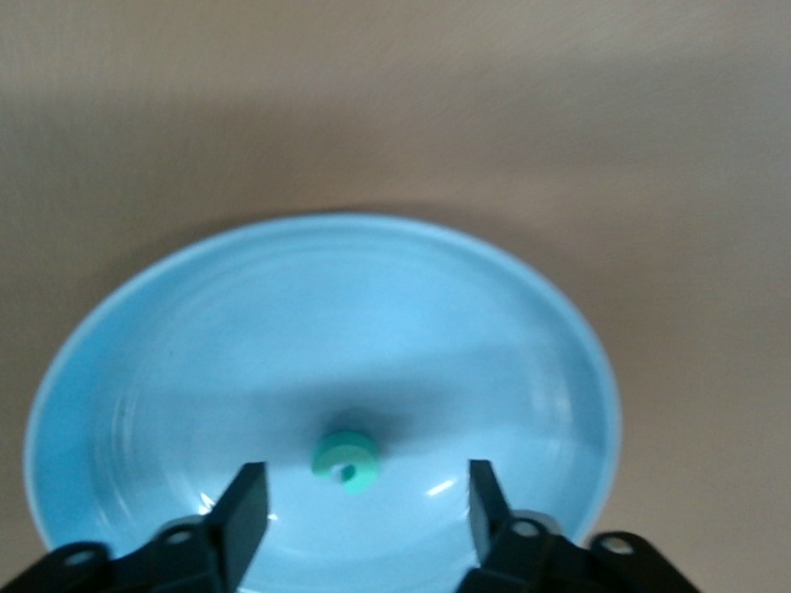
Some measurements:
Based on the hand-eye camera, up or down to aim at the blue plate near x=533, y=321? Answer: up
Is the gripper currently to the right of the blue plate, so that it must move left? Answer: no
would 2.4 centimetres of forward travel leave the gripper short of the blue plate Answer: no
